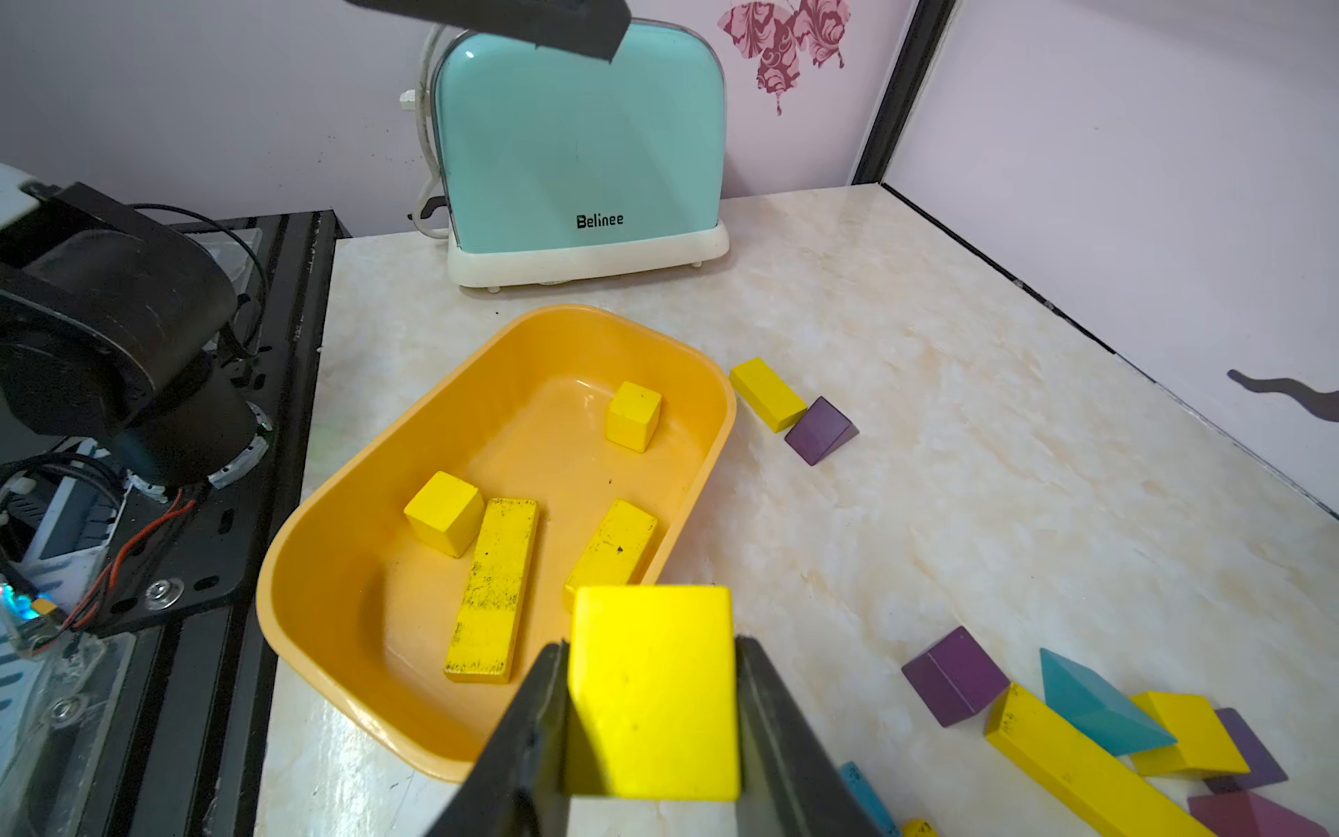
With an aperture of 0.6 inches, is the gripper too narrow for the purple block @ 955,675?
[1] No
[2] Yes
2
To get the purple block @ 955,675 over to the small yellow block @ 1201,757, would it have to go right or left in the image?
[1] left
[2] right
2
